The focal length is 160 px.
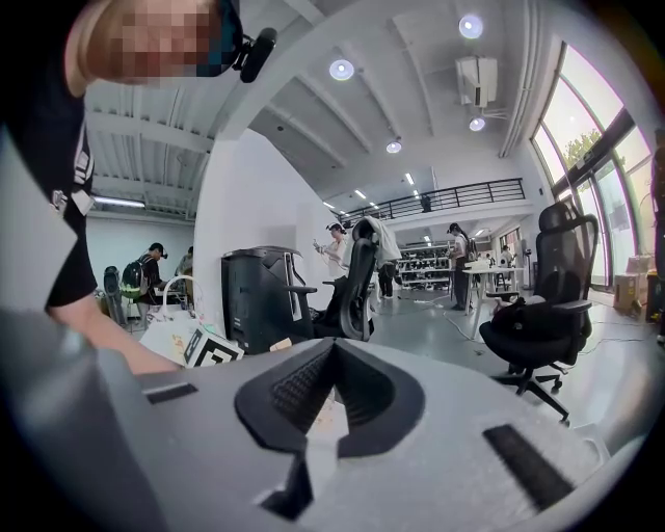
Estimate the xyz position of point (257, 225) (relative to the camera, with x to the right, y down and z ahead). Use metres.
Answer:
(-1.269, -0.579, 2.361)

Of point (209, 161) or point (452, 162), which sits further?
point (452, 162)

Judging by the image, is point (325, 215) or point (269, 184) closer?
point (269, 184)

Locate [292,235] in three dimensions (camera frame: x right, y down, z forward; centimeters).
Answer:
(-84.0, -51.7, 300.2)

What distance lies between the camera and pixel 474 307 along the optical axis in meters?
2.325

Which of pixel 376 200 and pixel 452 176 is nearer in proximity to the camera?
pixel 452 176

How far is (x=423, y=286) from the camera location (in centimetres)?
515.0

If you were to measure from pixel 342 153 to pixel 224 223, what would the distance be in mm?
6275

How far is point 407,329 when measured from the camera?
6.453ft

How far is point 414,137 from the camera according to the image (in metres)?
4.558

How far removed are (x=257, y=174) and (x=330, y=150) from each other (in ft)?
14.276

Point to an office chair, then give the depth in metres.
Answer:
[357, 280], 0.938 metres

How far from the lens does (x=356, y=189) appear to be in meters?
7.056

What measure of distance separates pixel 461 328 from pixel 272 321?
2237 mm

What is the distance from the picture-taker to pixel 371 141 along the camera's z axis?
521.1cm

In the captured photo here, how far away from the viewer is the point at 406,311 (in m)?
2.880

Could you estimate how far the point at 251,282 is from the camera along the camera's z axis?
1140 millimetres

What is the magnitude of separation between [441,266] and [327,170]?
20.058ft
